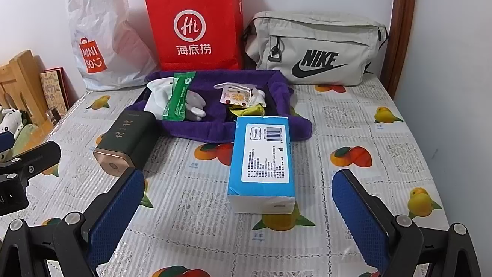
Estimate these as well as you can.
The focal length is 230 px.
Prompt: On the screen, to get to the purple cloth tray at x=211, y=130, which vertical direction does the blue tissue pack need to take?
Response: Up.

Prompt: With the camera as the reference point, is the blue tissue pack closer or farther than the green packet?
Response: Closer.

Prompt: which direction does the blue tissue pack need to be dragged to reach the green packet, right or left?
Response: Left.

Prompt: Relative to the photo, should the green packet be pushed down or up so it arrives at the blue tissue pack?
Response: Down.

